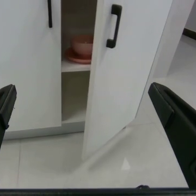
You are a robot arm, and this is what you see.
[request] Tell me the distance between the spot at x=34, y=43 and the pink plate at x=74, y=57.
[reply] 21.2cm
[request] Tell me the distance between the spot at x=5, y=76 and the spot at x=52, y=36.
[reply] 24.1cm
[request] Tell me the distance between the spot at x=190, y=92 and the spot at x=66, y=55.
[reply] 113.8cm
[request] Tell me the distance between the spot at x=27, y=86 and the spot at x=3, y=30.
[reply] 23.1cm
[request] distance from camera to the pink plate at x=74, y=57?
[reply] 79.4cm
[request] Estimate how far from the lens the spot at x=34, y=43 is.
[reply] 62.4cm
